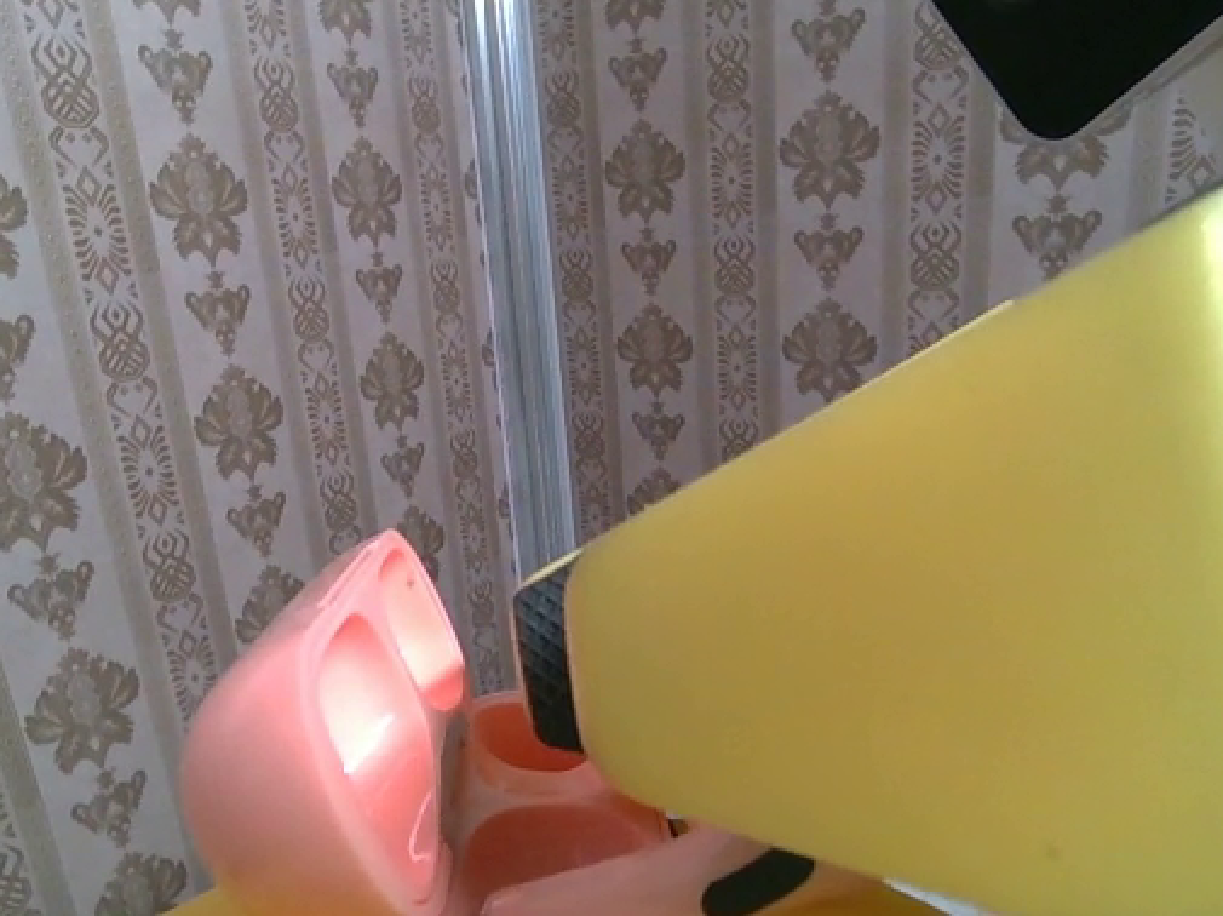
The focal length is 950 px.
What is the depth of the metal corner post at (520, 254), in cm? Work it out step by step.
Actual size ≈ 5.0 cm
Edges: (488, 258), (549, 252)
Size in the image = sqrt((549 - 488)^2 + (258 - 252)^2) = 61 px
Depth = focal length * actual size / size in the image = 950 * 5.0 / 61 = 77.9 cm
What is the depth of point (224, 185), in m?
0.571
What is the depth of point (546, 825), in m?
0.076
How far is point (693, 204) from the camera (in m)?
0.698
